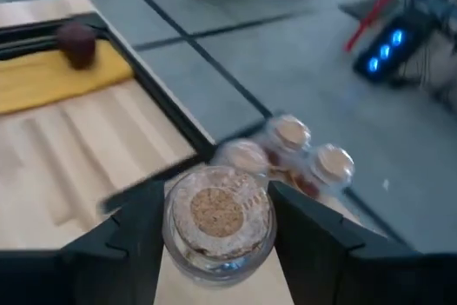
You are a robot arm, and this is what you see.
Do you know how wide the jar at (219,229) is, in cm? Just about 3.6 centimeters.
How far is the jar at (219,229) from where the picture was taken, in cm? It's 8.5 centimeters away.
